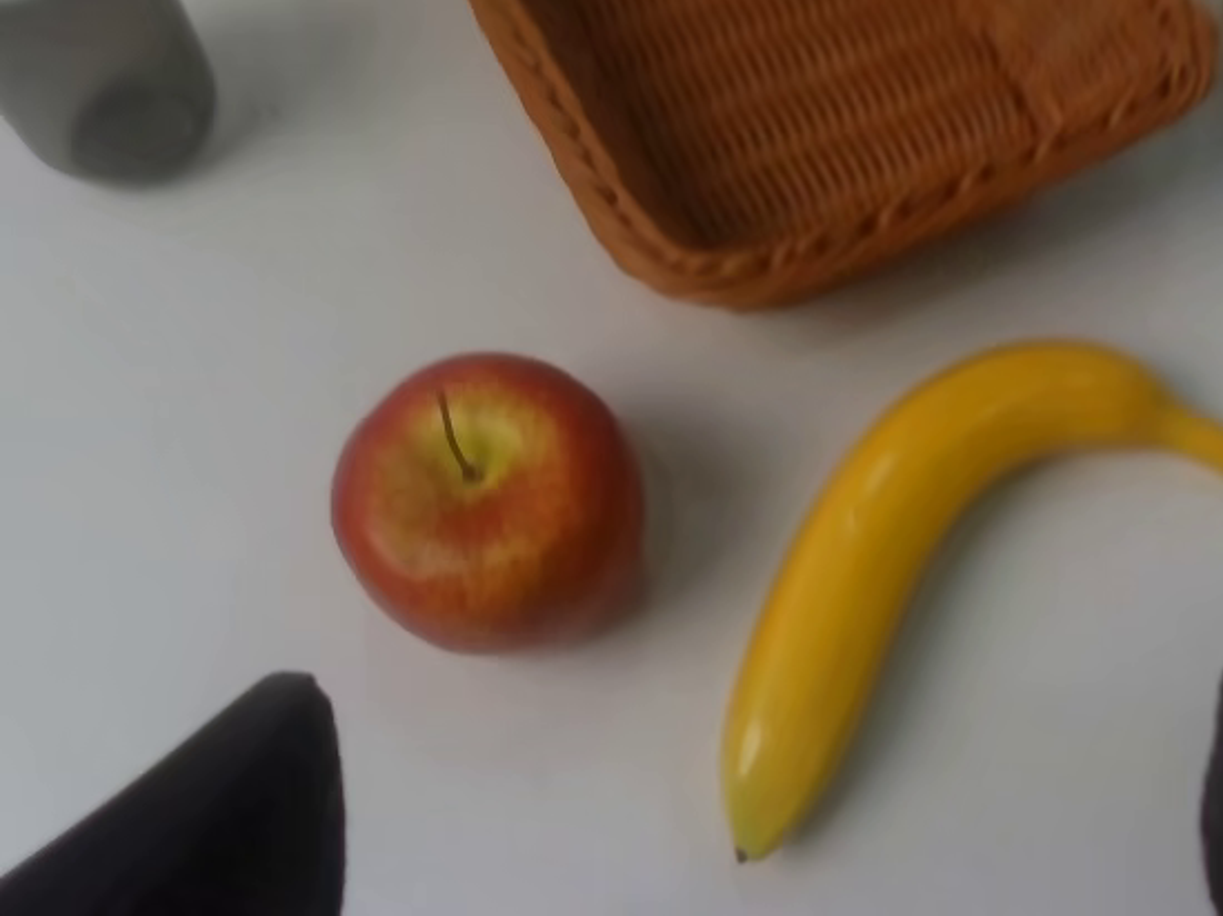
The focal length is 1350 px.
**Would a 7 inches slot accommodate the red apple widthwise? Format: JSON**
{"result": true}

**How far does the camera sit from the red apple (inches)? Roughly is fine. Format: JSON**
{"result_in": 14}

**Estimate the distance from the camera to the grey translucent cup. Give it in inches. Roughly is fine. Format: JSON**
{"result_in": 16}

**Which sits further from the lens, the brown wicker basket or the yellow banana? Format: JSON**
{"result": "brown wicker basket"}

